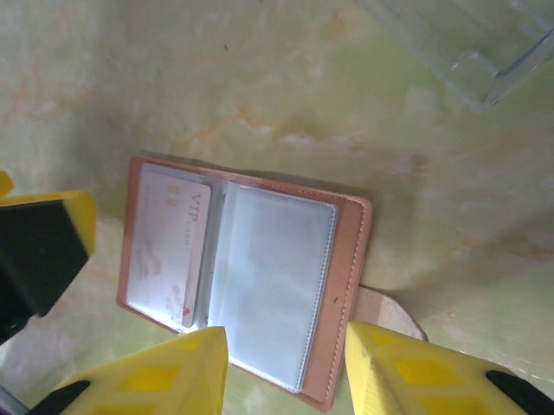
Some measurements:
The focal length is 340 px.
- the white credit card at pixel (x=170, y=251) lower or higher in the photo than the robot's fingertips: higher
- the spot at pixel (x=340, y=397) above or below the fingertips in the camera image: below
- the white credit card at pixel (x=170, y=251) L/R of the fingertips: left
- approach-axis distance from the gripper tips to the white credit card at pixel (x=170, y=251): 11.4 cm
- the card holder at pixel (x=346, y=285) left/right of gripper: right
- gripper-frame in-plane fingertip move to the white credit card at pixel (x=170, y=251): left by 7.1 cm, down by 4.3 cm
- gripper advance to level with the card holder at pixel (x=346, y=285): 6.1 cm
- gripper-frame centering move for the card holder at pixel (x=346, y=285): right by 3.0 cm, down by 2.9 cm
